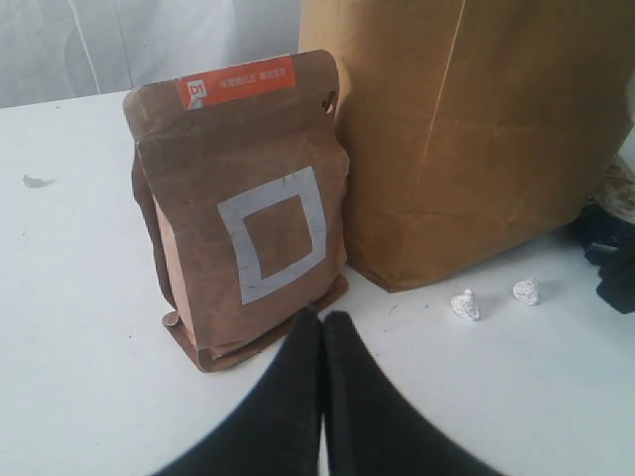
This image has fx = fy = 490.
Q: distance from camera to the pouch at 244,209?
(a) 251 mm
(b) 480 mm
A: a
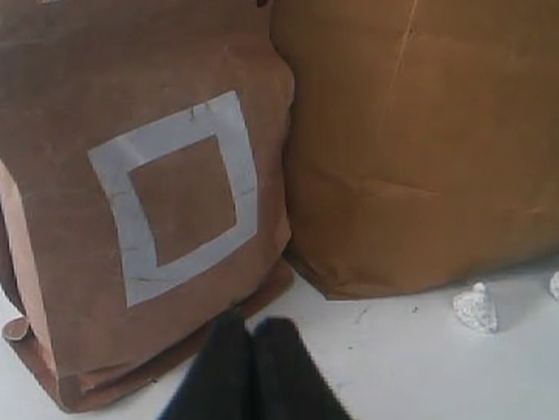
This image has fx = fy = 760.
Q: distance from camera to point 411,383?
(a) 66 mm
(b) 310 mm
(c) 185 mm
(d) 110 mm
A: b
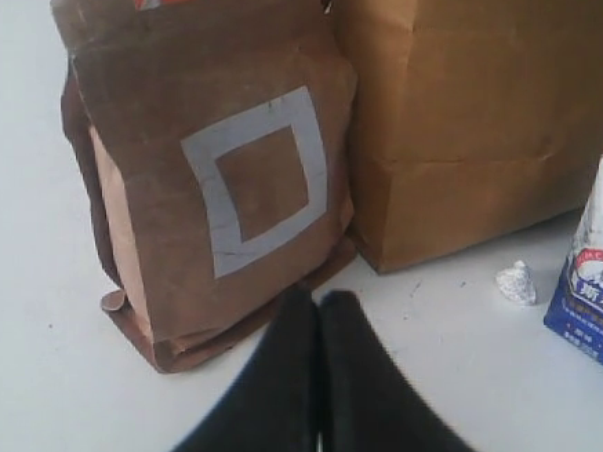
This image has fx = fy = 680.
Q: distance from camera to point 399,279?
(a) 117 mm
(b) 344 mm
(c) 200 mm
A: b
